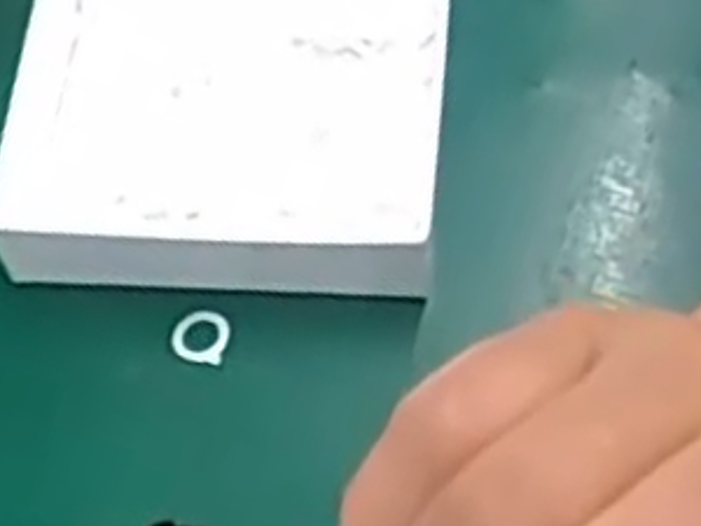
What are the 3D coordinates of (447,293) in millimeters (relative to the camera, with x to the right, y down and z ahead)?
(23, 7, 357)

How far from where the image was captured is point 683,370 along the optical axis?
0.655 ft

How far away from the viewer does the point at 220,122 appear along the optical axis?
1.246 feet

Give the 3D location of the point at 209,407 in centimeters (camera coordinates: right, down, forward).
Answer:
(-3.2, 3.2, 35.0)

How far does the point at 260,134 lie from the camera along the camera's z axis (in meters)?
0.377

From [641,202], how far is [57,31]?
156 mm

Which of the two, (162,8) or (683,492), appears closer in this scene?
(683,492)

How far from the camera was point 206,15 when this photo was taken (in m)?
0.398

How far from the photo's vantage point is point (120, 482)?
34.1cm

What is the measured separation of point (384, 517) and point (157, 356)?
6.41 inches

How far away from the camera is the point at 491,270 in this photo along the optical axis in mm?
359

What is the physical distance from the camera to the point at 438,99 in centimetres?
37.4

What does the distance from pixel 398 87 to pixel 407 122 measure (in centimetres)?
1.3

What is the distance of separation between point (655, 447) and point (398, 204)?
0.168 m

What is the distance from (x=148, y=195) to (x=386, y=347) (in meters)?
0.068

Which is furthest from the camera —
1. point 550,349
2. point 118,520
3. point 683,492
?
point 118,520

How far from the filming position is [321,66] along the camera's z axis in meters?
0.389

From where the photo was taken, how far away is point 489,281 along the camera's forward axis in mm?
359

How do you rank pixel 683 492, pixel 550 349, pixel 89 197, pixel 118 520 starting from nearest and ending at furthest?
pixel 683 492
pixel 550 349
pixel 118 520
pixel 89 197

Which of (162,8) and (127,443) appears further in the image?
(162,8)

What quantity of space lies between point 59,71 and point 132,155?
33mm

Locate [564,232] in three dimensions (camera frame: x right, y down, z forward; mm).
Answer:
(51, -7, 363)

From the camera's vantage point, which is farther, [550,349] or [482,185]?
[482,185]
